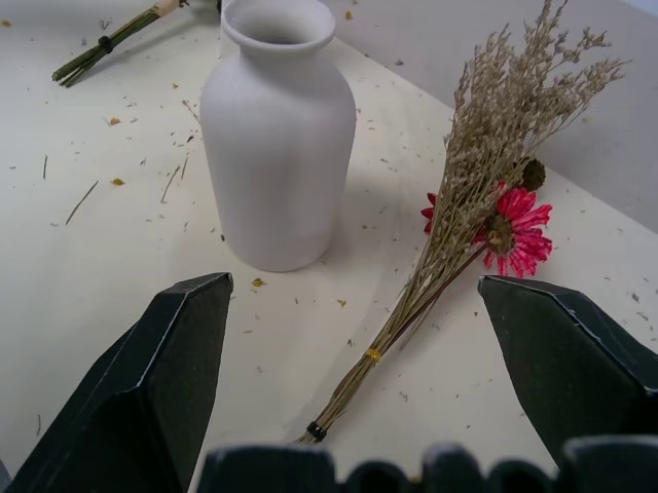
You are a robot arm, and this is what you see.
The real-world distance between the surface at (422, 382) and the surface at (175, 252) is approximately 17.2 centimeters.
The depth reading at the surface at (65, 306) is 22.9 centimeters.
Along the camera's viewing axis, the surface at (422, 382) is 23.3 centimeters out.
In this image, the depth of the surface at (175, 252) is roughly 25.9 centimeters.
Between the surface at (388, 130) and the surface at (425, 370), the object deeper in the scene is the surface at (388, 130).
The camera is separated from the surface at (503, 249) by 24.0 centimeters.
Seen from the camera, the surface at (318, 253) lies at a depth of 26.0 centimeters.
